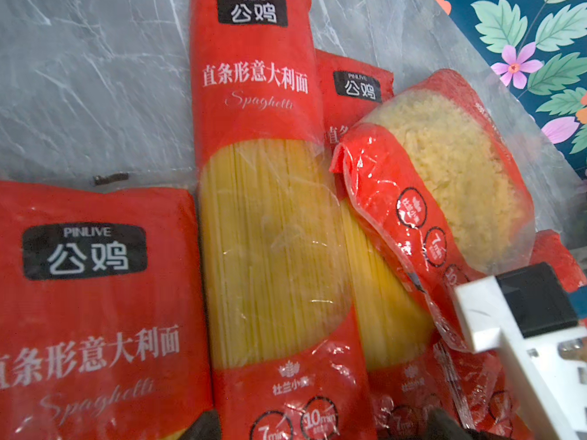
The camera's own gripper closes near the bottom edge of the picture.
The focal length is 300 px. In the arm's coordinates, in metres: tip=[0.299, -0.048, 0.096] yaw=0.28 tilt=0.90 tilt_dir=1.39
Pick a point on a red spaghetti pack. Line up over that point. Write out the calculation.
Red spaghetti pack: at (82, 373)
Going straight down, the gripper lands at: (265, 406)
Gap right in the image ≈ -0.072 m
Gap up in the image ≈ 0.016 m
Image right, in the arm's axes = (cos(yaw), sin(yaw)) = (cos(0.28), sin(0.28)) = (0.961, 0.276)
Image up, in the arm's axes = (-sin(yaw), cos(yaw)) = (-0.276, 0.961)
Move = gap right × image right + gap up × image up = -0.072 × (0.961, 0.276) + 0.016 × (-0.276, 0.961) = (-0.074, -0.004) m
Goal = tip + move = (0.299, -0.048) + (-0.074, -0.004) = (0.225, -0.052) m
Length of the move = √((-0.074)² + (-0.004)²) = 0.074 m
Lined up to begin with (within 0.02 m)? 0.074 ≥ 0.02, so no
